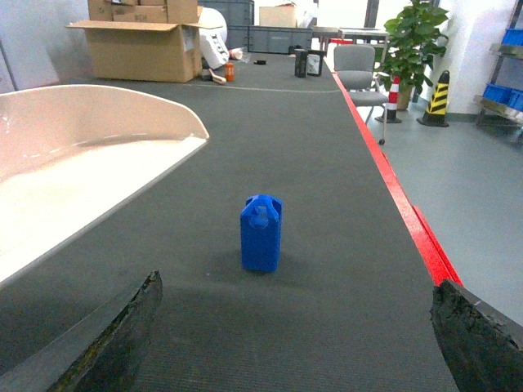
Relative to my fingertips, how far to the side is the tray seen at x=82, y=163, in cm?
20.2 cm left, more or less.
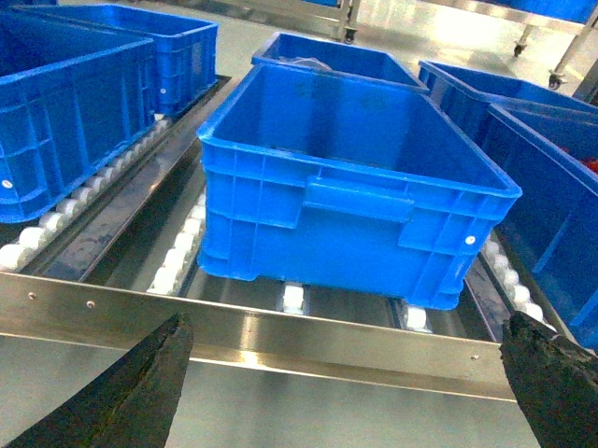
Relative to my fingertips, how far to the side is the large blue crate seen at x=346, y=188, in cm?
2.5 cm right, more or less.
